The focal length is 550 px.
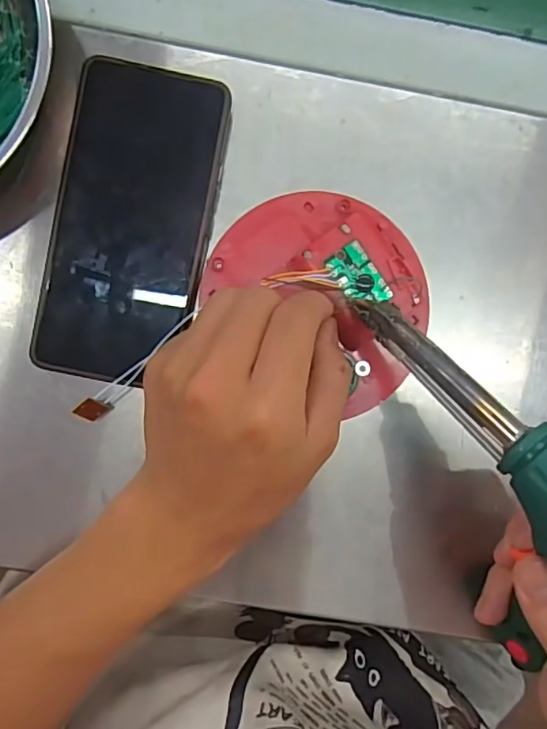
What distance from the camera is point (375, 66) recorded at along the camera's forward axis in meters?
0.306

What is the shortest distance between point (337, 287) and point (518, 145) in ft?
0.449

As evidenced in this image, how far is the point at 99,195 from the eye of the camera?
288mm

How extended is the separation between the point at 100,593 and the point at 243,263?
17.7 cm

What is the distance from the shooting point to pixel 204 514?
241mm

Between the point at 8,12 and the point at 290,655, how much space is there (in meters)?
0.393

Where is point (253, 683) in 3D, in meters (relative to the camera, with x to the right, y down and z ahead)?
(-0.011, 0.168, 0.289)

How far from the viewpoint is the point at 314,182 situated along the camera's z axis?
0.987ft

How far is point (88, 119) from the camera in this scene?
286 mm

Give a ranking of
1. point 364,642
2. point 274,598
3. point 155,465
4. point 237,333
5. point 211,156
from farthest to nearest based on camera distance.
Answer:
1. point 274,598
2. point 364,642
3. point 211,156
4. point 155,465
5. point 237,333

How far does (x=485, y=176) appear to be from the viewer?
308mm

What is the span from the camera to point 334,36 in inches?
12.04

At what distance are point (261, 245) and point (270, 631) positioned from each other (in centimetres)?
24.9

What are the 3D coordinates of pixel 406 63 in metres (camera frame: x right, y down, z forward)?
(0.074, -0.168, 0.305)

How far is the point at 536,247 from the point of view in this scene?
1.021 ft

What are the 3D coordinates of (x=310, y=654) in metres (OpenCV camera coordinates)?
(0.023, 0.177, 0.335)

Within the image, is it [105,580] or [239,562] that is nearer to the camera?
[105,580]

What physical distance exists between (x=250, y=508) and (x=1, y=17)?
0.939 ft

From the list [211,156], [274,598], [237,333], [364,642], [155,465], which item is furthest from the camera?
[274,598]

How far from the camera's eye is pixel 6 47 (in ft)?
0.946

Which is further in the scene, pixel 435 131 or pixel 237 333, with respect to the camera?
pixel 435 131

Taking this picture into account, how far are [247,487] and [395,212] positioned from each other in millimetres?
172
